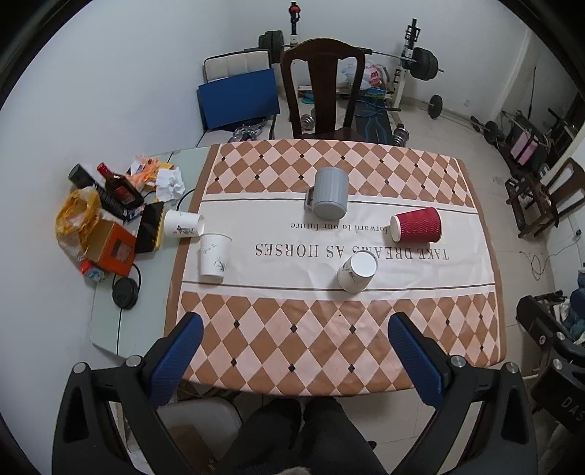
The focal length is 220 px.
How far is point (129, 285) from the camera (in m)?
0.46
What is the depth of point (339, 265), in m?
0.48
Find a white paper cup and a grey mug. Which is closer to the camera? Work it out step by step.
White paper cup: pixel (357, 272), depth ≈ 38.7 cm
Grey mug: pixel (329, 193), depth ≈ 46.7 cm
Compare the depths: 38.7 < 46.7
Closer to the camera: white paper cup
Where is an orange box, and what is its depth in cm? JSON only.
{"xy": [113, 249], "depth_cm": 42.8}
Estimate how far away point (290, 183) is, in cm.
57.8
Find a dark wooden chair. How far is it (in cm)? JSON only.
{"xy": [324, 91], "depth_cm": 90.4}
